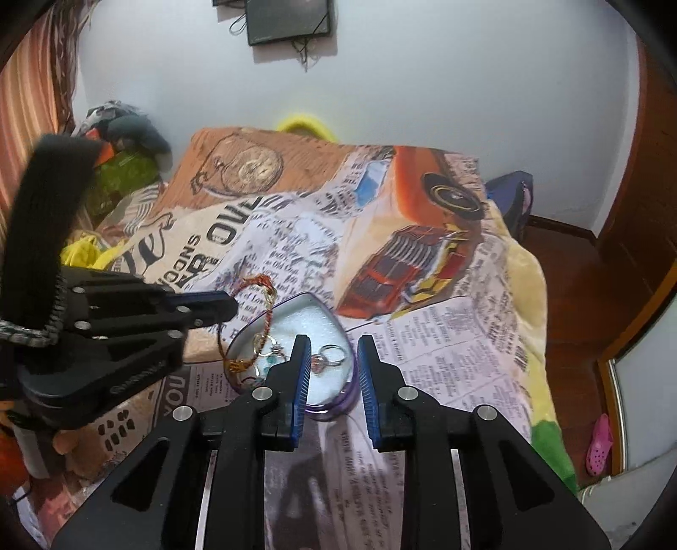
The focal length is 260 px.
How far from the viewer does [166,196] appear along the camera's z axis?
0.511m

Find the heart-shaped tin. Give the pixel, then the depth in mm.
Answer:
(334, 406), 162 mm

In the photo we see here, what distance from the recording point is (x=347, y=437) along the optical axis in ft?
0.535

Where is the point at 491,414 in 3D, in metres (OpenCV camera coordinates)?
(0.050, 0.042, 0.062)

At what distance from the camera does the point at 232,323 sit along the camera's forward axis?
238mm

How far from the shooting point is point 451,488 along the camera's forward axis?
4.1cm

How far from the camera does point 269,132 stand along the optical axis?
2.112ft

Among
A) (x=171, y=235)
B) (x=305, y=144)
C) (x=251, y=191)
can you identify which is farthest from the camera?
(x=305, y=144)

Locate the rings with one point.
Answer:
[328, 357]

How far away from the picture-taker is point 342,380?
0.573 feet

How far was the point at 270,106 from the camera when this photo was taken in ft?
3.612

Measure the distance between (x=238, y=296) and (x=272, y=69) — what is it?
1.272 m

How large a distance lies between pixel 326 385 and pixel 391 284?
0.416 feet

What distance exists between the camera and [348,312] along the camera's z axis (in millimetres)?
242

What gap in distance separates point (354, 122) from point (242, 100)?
1.986ft

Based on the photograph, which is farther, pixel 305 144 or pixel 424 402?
pixel 305 144

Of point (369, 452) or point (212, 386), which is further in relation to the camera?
point (212, 386)

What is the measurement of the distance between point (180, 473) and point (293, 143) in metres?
0.726

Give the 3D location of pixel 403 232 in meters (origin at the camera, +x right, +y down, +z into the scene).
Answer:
(0.093, -0.061, 0.322)
